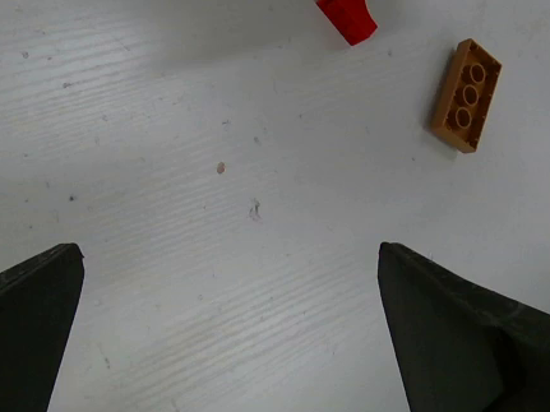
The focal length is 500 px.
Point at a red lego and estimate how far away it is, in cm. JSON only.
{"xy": [347, 9], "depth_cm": 26.2}
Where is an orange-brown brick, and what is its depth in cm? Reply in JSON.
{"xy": [463, 95], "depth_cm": 30.0}
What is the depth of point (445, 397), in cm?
10.1
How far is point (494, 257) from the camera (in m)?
0.323
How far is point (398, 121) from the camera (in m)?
0.292
